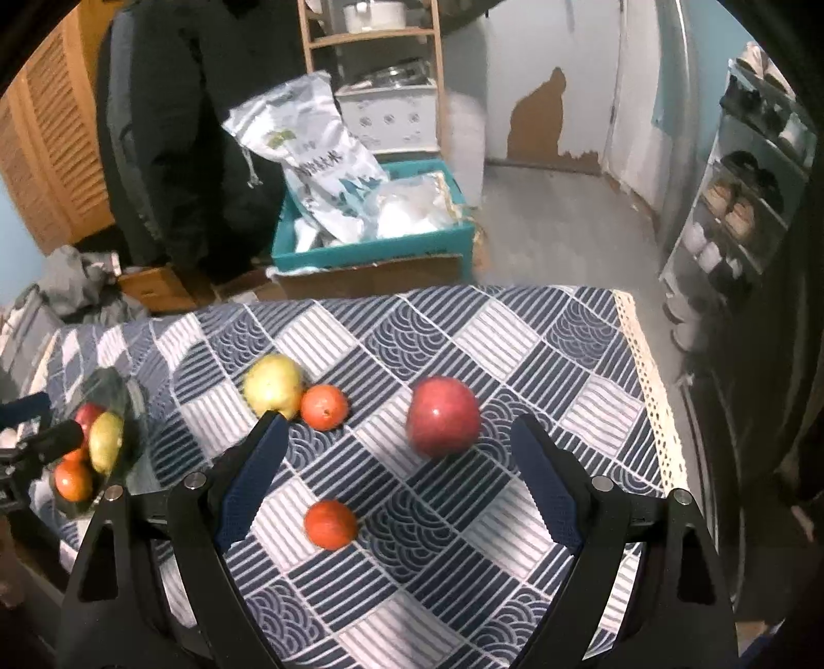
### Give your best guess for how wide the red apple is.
about 6.1 cm

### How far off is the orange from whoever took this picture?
about 28.2 cm

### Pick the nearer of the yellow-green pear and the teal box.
the yellow-green pear

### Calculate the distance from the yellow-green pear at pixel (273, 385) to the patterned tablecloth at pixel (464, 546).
about 22.4 cm

